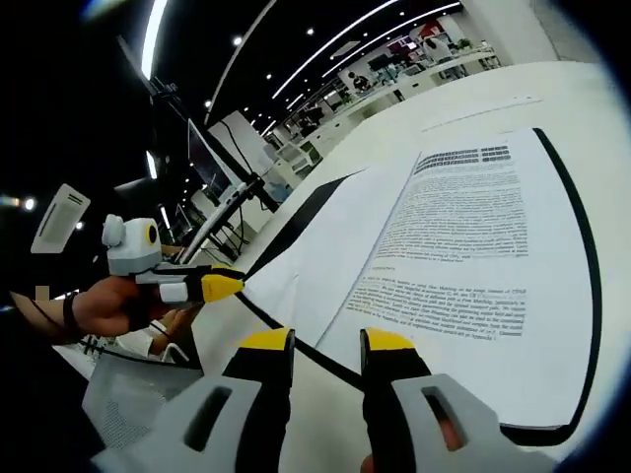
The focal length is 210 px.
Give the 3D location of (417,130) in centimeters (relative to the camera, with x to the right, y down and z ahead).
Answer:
(20.7, -24.3, 37.7)

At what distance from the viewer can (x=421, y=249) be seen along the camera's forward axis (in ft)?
0.502

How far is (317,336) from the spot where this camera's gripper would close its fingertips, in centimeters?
3.8

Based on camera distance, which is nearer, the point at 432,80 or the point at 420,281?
the point at 420,281

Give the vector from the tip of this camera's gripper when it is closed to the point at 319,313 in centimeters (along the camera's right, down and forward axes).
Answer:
(-0.7, 0.3, 5.2)

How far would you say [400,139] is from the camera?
0.395 meters

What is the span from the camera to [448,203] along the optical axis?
0.166 metres

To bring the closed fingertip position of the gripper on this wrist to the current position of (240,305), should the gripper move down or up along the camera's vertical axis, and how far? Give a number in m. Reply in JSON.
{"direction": "down", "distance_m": 0.047}

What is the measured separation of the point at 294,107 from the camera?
4.759 m

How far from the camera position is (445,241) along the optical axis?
0.141 meters

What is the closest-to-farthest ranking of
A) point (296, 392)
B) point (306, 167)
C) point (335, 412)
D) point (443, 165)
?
point (335, 412) → point (296, 392) → point (443, 165) → point (306, 167)

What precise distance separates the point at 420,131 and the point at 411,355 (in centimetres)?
43.2

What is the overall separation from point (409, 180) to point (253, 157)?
453.3 centimetres

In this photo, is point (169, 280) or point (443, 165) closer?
point (169, 280)

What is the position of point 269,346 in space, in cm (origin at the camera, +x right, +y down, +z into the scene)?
(-2.4, 4.8, 8.5)

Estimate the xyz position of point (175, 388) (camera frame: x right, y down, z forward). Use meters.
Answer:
(-0.209, 0.210, 0.184)

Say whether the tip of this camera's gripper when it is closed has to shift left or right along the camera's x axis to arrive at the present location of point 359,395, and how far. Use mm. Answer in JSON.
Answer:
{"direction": "right", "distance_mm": 20}

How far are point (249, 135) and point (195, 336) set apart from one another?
4777 millimetres

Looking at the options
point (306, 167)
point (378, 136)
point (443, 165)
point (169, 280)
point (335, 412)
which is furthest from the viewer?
point (306, 167)

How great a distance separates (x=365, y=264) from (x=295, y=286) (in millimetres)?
95

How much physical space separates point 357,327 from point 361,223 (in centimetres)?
13.7

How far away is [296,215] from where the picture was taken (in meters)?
0.461

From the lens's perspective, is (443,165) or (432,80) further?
(432,80)

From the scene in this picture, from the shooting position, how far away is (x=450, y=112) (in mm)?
336

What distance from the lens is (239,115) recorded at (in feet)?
13.231

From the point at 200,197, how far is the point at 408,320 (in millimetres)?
6018

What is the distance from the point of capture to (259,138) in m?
4.198
